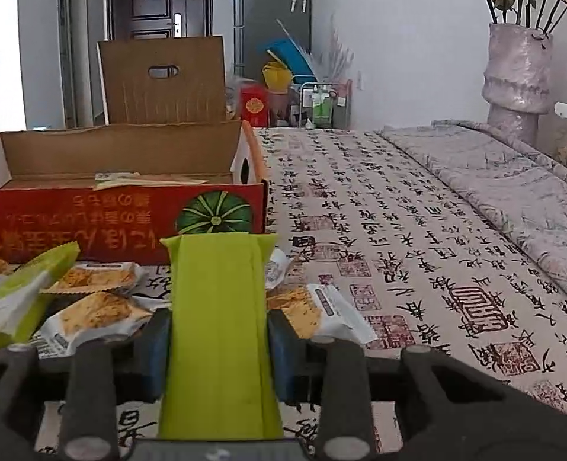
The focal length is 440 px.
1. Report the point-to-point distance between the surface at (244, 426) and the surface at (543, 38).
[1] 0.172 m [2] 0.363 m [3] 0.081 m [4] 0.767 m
[4]
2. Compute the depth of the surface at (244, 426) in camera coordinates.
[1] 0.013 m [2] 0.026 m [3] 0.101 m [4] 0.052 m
[3]
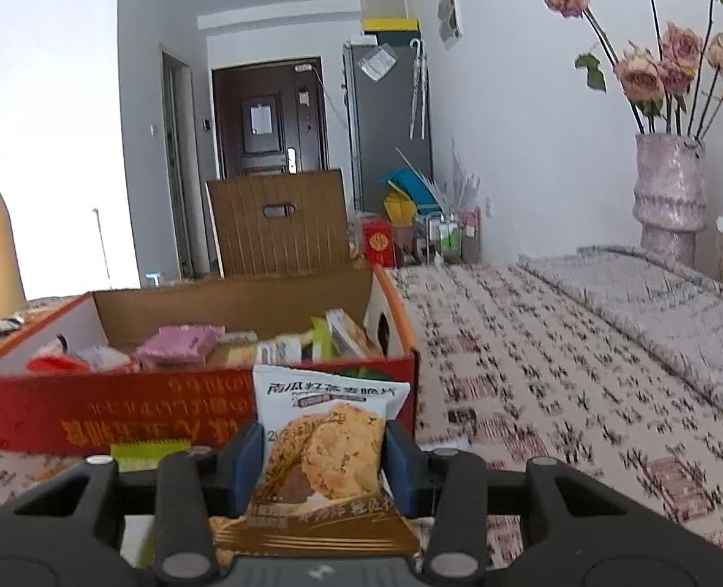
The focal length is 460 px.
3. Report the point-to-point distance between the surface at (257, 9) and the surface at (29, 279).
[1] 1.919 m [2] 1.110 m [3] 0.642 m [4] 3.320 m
[4]
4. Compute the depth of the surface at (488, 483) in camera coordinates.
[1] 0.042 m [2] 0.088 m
[2]
